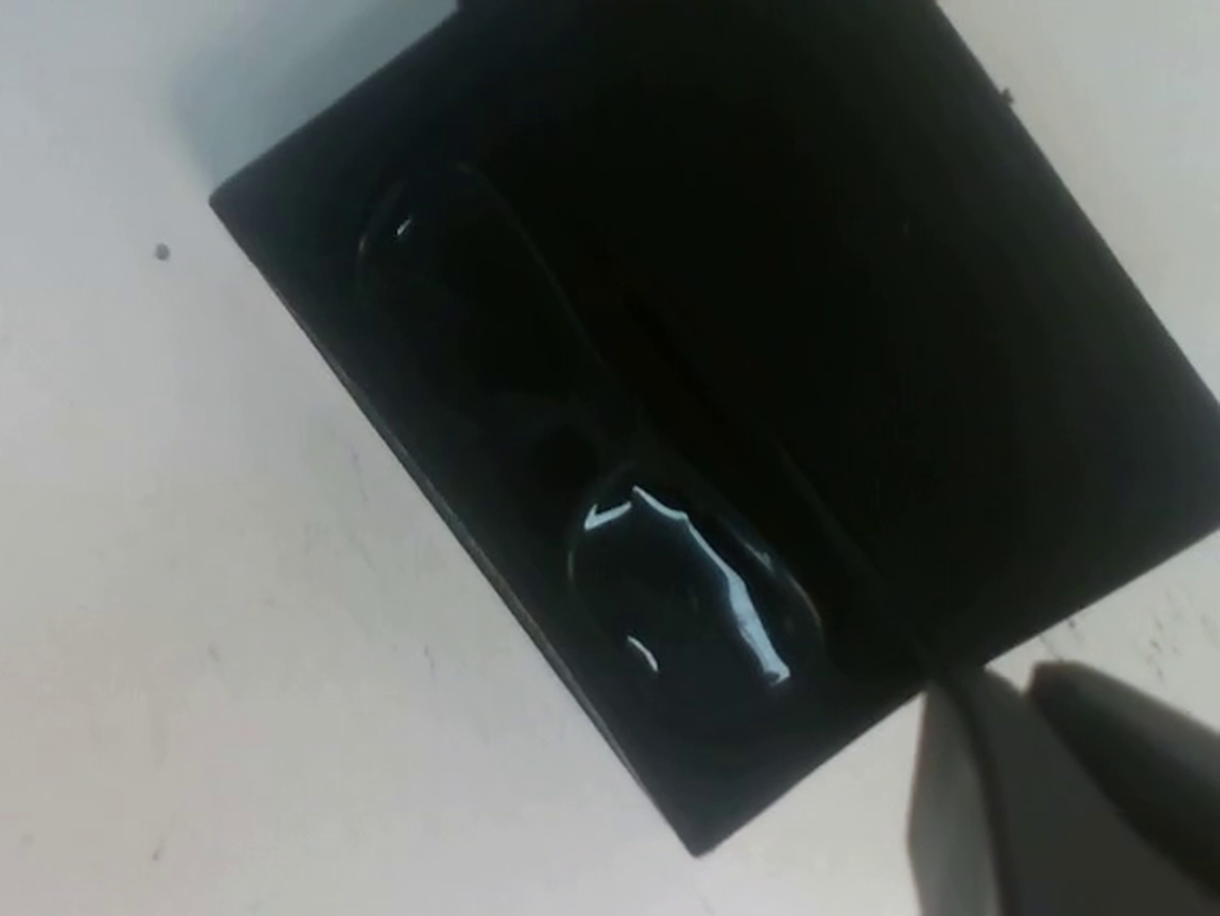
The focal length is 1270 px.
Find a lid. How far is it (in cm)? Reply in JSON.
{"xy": [882, 297], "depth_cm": 24.6}
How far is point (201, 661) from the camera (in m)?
0.285
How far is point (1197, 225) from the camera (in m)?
0.293
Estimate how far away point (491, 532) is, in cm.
25.7
